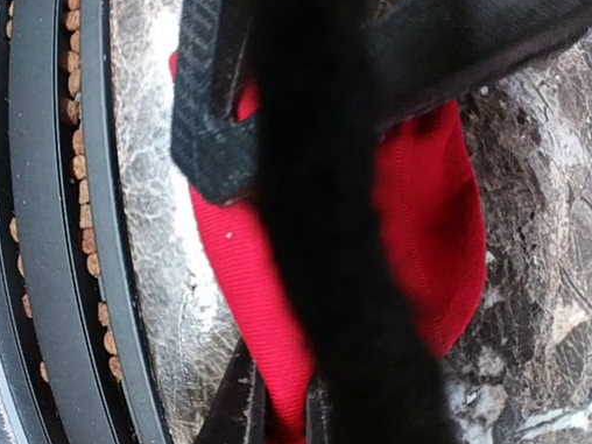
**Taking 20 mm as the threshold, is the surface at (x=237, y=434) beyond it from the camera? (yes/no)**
Yes

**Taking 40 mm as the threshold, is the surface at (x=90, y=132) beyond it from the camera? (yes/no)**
Yes

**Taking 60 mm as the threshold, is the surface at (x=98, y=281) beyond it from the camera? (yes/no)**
Yes

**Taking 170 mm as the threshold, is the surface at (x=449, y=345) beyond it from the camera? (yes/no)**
No

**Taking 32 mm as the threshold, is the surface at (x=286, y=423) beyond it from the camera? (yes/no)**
Yes

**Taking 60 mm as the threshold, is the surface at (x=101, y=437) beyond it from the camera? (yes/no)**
Yes

